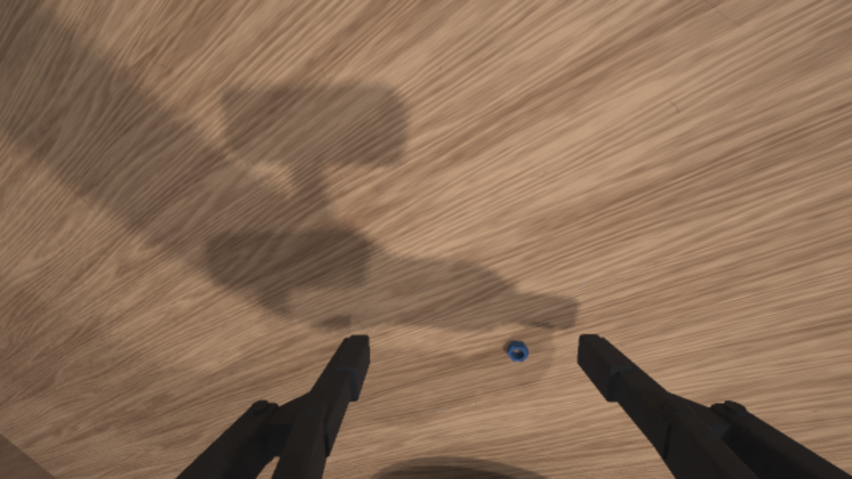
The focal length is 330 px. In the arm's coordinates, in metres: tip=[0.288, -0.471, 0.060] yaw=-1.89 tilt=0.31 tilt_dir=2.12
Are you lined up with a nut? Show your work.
Nut: pixel (517, 346)
Going straight down, the gripper lands at: (479, 300)
Error right in the image ≈ 0.021 m
Error up in the image ≈ -0.023 m
Image right, in the arm's axes = (cos(yaw), sin(yaw)) = (cos(-1.89), sin(-1.89)) = (-0.314, -0.949)
Image up, in the arm's axes = (-sin(yaw), cos(yaw)) = (0.949, -0.314)
Move = error right × image right + error up × image up = 0.021 × (-0.314, -0.949) + (-0.023) × (0.949, -0.314) = (-0.028, -0.013) m
Target = tip + move = (0.288, -0.471) + (-0.028, -0.013) = (0.260, -0.484) m
Distance to move = √((-0.028)² + (-0.013)²) = 0.031 m
Lined up (within 0.02 m)? 0.031 ≥ 0.02, so no
